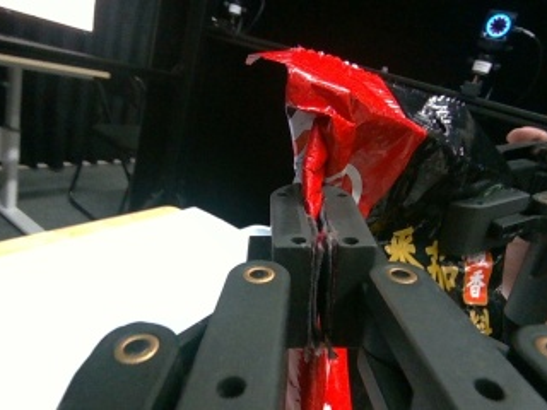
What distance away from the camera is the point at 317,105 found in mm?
104

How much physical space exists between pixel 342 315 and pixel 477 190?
0.337 ft

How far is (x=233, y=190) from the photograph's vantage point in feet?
5.068

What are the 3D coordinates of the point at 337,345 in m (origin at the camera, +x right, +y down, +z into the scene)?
(0.015, 0.032, 0.083)

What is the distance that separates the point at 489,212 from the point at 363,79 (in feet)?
0.257

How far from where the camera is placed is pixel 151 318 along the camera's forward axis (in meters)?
0.397

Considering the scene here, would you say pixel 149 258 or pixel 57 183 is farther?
pixel 57 183

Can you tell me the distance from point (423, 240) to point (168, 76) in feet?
4.671

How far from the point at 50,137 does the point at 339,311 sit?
2.544m

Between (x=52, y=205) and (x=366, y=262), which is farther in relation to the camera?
(x=52, y=205)

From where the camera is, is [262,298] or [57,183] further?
[57,183]

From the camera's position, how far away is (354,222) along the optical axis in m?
0.086

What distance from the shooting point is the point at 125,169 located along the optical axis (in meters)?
2.487

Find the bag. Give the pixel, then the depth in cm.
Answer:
(356, 146), 11.5 cm

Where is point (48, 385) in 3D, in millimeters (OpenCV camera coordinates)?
(-180, 145, 294)

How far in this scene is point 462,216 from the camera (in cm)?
14.7

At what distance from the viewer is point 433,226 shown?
15.4 cm

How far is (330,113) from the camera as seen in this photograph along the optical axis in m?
0.102
